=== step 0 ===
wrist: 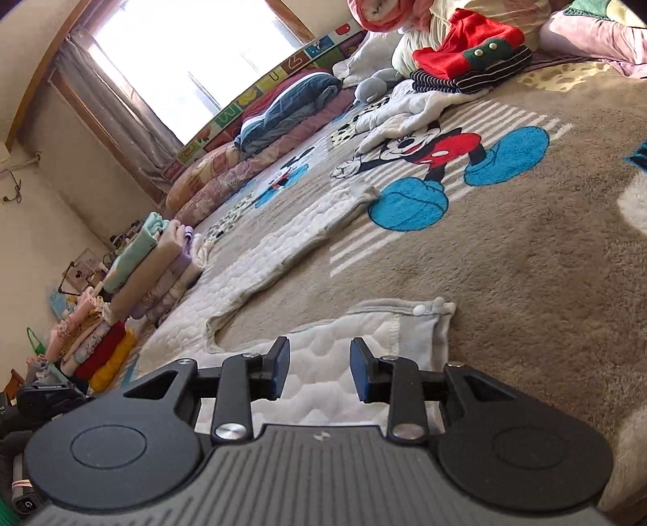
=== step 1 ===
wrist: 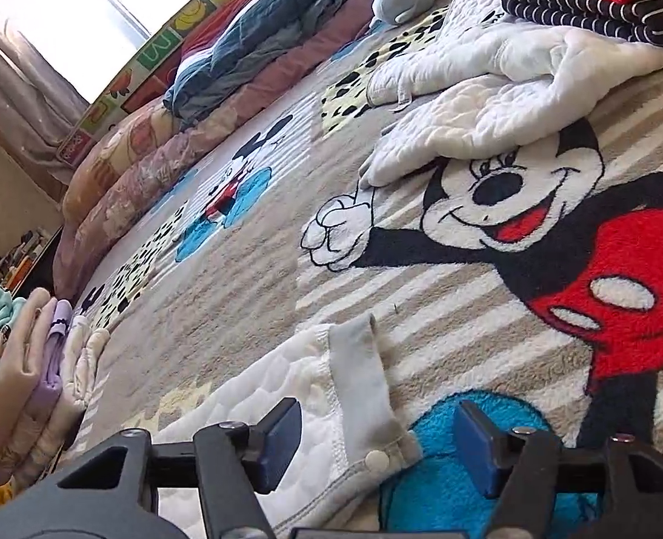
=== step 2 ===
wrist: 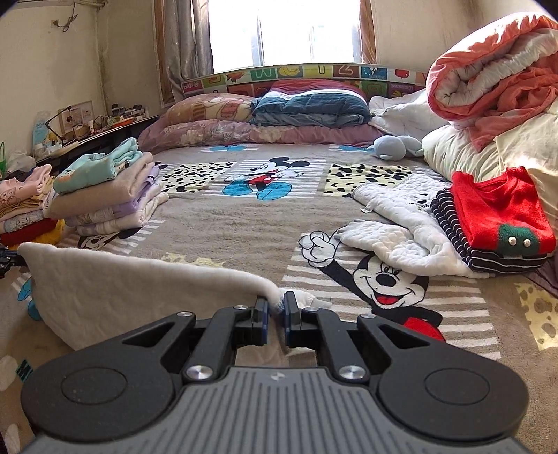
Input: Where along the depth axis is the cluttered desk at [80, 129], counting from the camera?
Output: 1.48 metres
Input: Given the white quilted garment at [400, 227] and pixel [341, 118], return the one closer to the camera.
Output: the white quilted garment at [400, 227]
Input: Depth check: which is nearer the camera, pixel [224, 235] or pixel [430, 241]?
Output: pixel [430, 241]
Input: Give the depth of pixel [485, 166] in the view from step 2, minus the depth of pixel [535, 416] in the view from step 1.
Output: 0.30 metres
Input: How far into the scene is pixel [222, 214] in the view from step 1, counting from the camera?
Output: 0.57 metres
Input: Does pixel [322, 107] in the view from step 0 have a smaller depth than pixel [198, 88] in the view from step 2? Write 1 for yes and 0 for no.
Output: 1
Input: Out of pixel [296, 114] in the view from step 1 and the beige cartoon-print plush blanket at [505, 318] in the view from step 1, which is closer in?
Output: the beige cartoon-print plush blanket at [505, 318] in the view from step 1
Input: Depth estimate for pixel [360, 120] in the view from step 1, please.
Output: 0.46 metres
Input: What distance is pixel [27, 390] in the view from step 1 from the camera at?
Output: 0.41 metres
